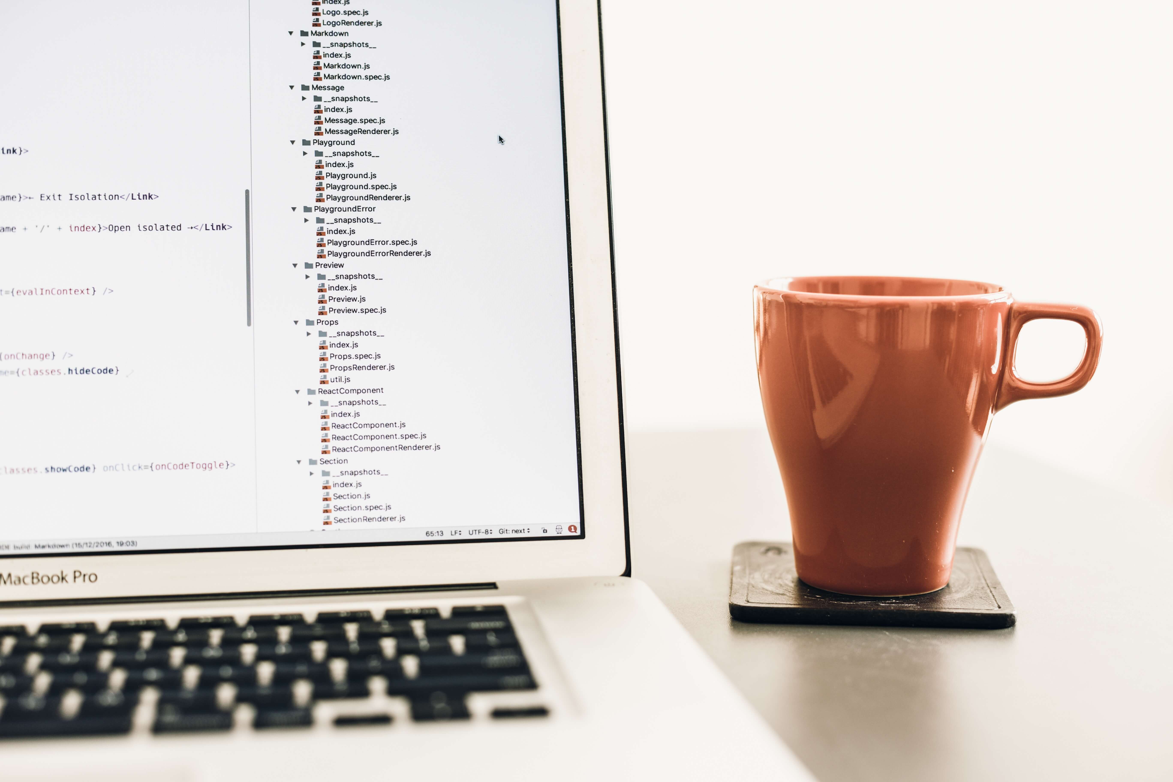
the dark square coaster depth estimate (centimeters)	41
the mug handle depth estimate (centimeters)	40
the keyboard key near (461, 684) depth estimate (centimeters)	33
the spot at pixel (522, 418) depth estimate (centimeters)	40
